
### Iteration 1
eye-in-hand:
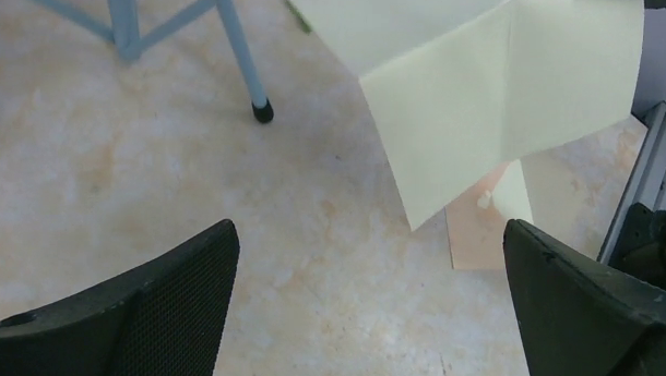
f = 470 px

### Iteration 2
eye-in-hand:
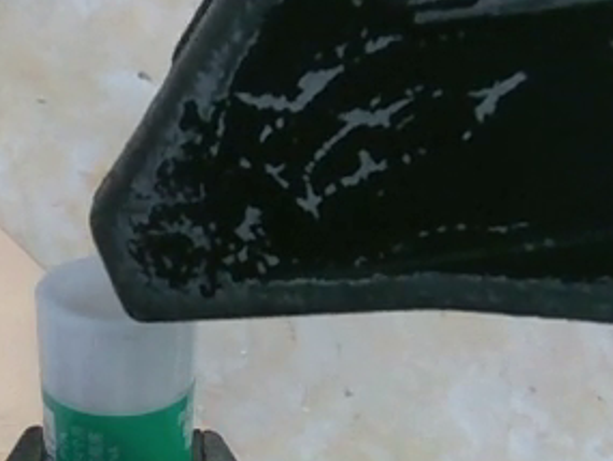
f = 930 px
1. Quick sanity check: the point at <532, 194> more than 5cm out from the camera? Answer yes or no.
Yes.
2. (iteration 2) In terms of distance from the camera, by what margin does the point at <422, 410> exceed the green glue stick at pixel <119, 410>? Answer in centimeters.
24.5
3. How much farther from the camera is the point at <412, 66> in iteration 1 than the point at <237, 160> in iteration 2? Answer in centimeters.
10.3
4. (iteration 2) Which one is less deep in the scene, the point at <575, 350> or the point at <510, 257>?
point at <510, 257>
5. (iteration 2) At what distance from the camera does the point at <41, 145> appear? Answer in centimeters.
35.9
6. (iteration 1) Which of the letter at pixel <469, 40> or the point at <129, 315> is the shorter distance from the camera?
point at <129, 315>
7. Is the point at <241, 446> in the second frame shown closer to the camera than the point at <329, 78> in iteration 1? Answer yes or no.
Yes.
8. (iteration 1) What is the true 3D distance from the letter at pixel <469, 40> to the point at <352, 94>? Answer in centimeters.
35.6
